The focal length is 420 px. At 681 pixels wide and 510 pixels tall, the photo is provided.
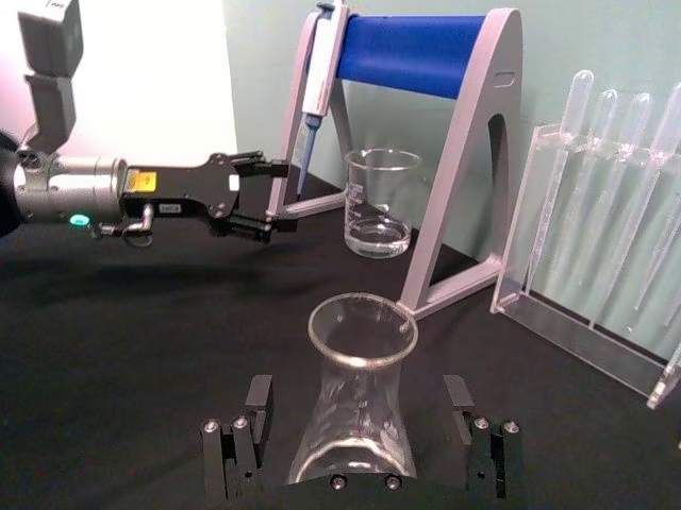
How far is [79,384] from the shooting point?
329 millimetres

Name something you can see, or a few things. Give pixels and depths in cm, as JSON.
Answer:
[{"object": "flask", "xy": [355, 394], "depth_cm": 17.0}]

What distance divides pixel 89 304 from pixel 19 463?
0.179 m

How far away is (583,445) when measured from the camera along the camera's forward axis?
0.290 meters

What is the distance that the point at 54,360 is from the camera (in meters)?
0.351

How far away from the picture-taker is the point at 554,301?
44.5 centimetres

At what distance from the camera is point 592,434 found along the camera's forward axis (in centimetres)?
29.8

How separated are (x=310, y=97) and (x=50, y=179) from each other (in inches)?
11.01

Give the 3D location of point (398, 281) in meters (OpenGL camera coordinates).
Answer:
(0.068, -0.029, -0.475)

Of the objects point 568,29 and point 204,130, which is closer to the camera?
point 568,29

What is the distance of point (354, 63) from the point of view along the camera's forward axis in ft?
1.516

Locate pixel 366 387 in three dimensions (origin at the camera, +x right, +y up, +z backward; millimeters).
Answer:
(11, -53, -167)

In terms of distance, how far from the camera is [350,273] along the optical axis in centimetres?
48.6

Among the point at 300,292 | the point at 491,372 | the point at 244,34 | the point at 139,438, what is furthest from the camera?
the point at 244,34

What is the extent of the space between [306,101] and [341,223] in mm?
185

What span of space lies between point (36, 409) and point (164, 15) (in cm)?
82.0

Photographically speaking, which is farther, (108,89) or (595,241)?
(108,89)

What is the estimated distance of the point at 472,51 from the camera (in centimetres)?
33.4
